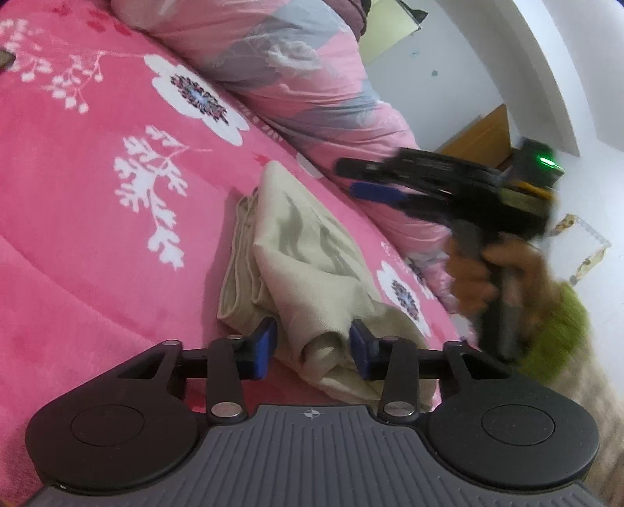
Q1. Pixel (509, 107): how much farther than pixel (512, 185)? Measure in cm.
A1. around 195.7 cm

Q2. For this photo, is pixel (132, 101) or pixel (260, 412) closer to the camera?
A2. pixel (260, 412)

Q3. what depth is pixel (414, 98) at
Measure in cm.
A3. around 216.6 cm

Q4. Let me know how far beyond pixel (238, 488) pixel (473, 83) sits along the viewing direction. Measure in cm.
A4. around 202.8 cm

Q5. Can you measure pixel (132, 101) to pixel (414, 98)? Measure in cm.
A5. around 252.4 cm

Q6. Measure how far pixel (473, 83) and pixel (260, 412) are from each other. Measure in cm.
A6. around 300.0 cm

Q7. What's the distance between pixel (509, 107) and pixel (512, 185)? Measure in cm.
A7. around 301.8 cm

